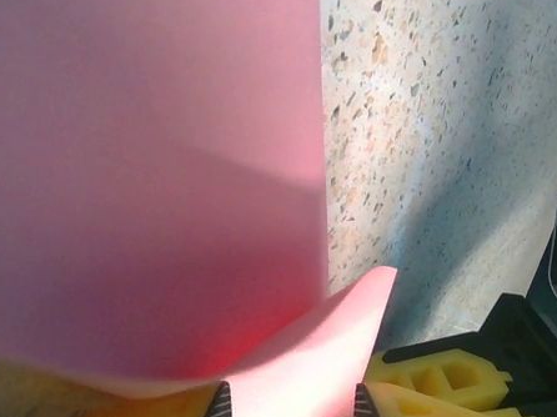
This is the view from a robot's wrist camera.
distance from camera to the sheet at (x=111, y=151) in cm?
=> About 6.2 centimeters
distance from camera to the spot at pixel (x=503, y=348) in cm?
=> About 16.1 centimeters
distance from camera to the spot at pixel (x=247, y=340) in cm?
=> About 10.3 centimeters
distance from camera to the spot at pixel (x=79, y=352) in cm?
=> About 6.8 centimeters
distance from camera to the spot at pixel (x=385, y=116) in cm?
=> About 11.7 centimeters
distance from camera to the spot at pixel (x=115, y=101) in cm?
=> About 6.0 centimeters
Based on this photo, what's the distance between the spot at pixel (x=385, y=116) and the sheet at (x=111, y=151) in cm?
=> About 7.4 centimeters
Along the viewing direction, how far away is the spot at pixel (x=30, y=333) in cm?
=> About 6.1 centimeters
